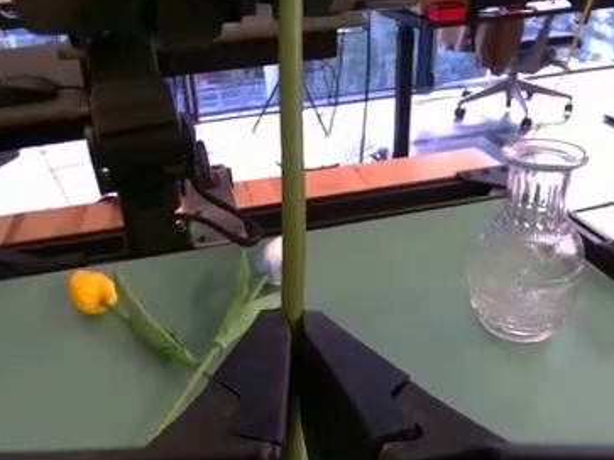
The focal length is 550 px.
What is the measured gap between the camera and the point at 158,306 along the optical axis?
434 millimetres

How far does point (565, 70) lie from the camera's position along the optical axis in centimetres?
347.0

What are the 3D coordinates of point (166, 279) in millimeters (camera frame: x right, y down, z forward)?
(-122, 43, 464)

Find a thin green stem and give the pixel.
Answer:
[290, 122]

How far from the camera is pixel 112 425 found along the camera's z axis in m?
0.334

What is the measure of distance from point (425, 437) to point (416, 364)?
332mm

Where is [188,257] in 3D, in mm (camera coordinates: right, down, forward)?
(-109, 25, 492)

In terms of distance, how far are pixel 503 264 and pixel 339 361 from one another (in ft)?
1.084

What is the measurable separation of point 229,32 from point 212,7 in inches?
25.36

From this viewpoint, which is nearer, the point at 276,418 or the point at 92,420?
the point at 276,418

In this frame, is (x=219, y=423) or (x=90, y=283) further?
(x=90, y=283)

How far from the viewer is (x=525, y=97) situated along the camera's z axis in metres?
3.455

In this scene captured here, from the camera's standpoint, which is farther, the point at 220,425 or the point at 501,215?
the point at 501,215

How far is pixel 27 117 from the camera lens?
755 mm

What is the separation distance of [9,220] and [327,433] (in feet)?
2.029

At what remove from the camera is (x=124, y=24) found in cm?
13.5

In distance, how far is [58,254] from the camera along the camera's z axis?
1.690 ft

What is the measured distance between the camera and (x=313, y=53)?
84.2cm
